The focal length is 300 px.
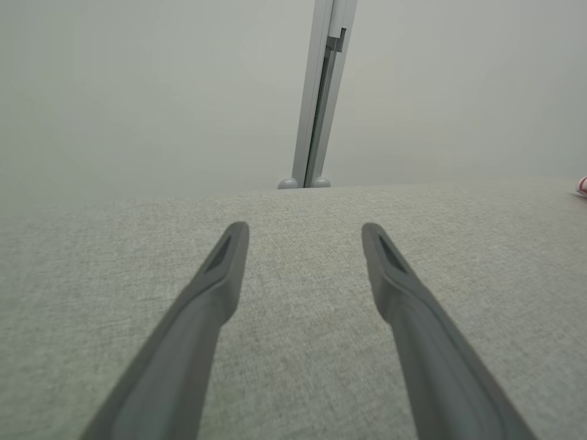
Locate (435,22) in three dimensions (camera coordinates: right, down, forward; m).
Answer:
(0.248, -0.346, 0.489)

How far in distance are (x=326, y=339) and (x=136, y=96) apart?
17.20 inches

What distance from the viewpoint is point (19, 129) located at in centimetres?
40.4

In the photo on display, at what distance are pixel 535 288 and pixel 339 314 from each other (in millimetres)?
129

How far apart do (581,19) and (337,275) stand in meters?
0.85

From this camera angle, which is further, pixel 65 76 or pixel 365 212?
pixel 65 76

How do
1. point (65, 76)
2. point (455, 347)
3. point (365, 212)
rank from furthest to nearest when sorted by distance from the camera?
point (65, 76)
point (365, 212)
point (455, 347)

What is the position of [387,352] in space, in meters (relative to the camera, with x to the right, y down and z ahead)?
(0.040, 0.057, 0.127)

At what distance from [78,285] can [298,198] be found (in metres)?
0.16

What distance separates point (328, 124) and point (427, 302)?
50.9 cm

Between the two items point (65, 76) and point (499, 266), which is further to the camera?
point (65, 76)

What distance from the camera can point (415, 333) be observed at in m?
0.06

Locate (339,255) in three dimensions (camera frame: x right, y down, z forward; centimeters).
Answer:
(2.9, 2.2, 18.7)

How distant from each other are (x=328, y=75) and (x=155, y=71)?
26.5 centimetres

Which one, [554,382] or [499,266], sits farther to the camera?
[499,266]

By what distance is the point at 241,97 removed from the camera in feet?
1.53

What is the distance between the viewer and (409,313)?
0.07 meters

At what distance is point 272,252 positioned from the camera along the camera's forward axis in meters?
0.19

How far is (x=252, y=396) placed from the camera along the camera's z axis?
11.0 centimetres

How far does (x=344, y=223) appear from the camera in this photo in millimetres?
225

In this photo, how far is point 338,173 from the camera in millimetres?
605

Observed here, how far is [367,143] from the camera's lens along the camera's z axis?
1.917ft

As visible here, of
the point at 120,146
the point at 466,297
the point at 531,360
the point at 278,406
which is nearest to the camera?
the point at 278,406
